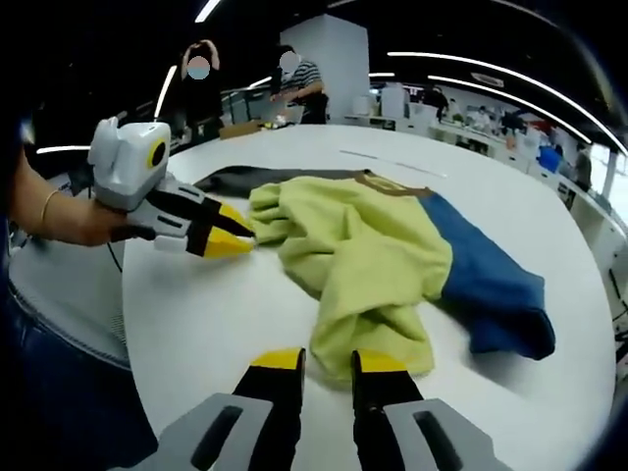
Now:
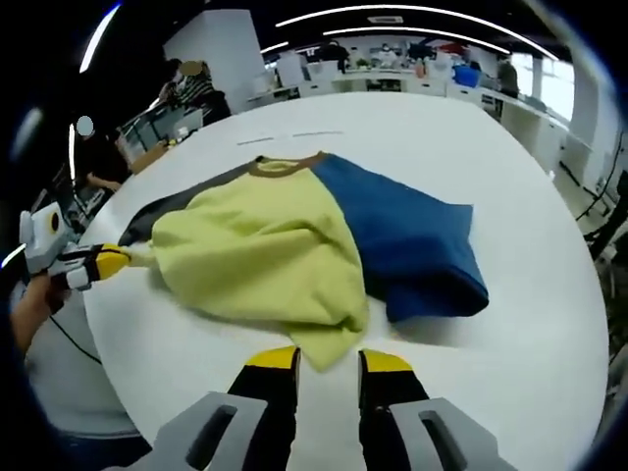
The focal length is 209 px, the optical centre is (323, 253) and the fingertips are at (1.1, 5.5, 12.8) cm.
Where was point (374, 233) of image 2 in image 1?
[473, 270]
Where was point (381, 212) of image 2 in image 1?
[476, 256]
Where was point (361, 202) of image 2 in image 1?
[460, 242]
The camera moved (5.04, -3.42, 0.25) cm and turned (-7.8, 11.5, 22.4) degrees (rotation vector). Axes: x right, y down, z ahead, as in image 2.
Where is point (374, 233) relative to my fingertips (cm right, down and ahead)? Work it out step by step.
Match in image 1: (473, 270)
Lens distortion: too large to triangulate
Estimated depth ≈ 17.1 cm
Right of the camera = (x - centre x) * depth / focal length = (374 - 323) * 17.1 / 209 = 4.2 cm
Down from the camera = (y - centre y) * depth / focal length = (233 - 253) * 17.1 / 209 = -1.6 cm
From the fingertips = (right, down, depth) - fingertips = (4.2, -1.6, 17.1) - (1.1, 5.5, 12.8) = (3.1, -7.1, 4.3) cm
Is that point where the fingertips would close? no
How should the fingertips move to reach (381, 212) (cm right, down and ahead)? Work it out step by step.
Match in image 1: (476, 256)
Lens distortion: too large to triangulate
Estimated depth ≈ 18.8 cm
Right of the camera ≈ 5.4 cm
Down from the camera ≈ -3.8 cm
From the fingertips = (right, down, depth) - fingertips = (5.4, -3.8, 18.8) - (1.1, 5.5, 12.8) = (4.3, -9.3, 6.0) cm
Is that point where the fingertips would close? no
